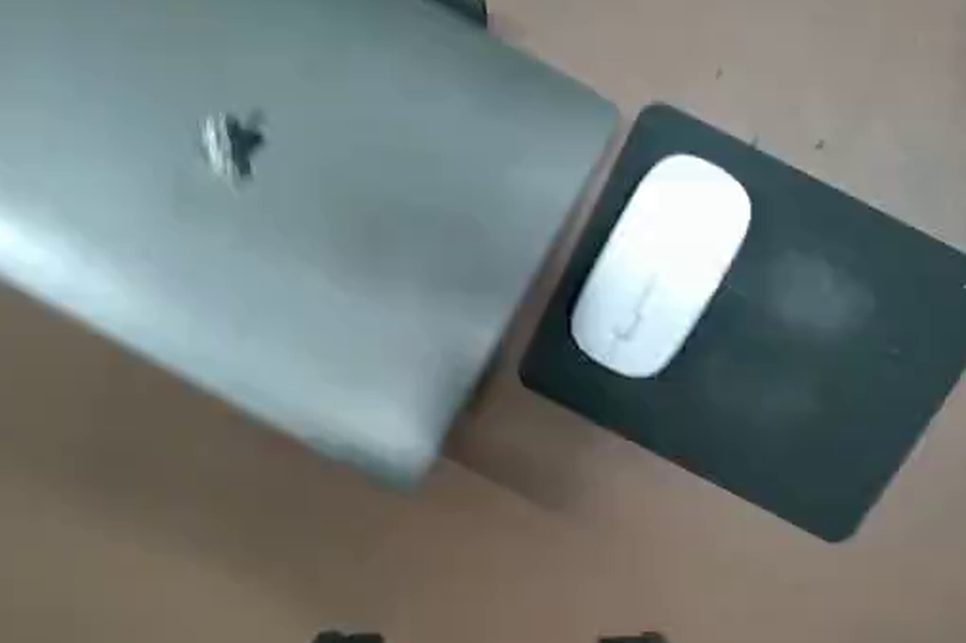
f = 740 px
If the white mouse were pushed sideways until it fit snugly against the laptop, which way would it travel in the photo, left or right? left
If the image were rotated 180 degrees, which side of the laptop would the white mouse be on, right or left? left
